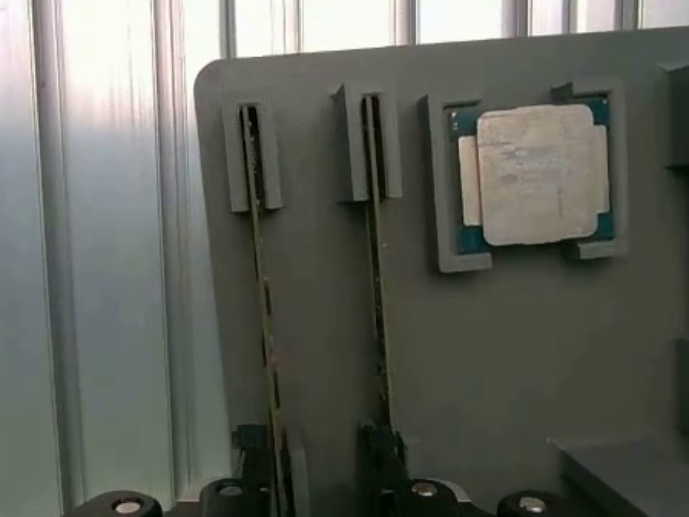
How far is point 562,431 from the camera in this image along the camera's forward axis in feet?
0.732

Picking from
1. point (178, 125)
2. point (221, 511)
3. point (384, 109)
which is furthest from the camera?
point (178, 125)

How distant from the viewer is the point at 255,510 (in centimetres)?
9.9

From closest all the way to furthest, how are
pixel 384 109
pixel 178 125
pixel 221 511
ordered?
pixel 221 511, pixel 384 109, pixel 178 125

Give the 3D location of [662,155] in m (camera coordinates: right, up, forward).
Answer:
(0.109, 0.036, 0.219)

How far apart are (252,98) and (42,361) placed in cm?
11.6

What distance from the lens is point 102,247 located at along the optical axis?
0.200 metres

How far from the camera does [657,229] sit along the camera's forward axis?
221 mm

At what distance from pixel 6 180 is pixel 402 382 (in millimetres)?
152

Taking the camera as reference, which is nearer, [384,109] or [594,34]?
[384,109]

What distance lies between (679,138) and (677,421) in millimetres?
101

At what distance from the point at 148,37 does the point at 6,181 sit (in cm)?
6.8

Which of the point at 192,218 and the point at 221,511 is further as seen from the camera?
the point at 192,218

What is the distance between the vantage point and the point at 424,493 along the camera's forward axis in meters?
0.107

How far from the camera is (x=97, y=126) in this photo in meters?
0.197

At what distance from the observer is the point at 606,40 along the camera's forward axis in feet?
0.703

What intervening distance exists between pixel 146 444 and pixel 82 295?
5.7 centimetres

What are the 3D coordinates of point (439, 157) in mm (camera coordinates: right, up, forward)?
(30, 32, 195)

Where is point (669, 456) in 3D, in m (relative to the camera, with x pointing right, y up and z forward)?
(0.118, -0.072, 0.231)

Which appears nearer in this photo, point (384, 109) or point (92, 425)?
point (384, 109)

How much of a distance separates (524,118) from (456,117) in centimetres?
2.1

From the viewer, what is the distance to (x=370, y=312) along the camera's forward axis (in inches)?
8.15

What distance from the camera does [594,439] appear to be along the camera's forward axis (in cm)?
22.5
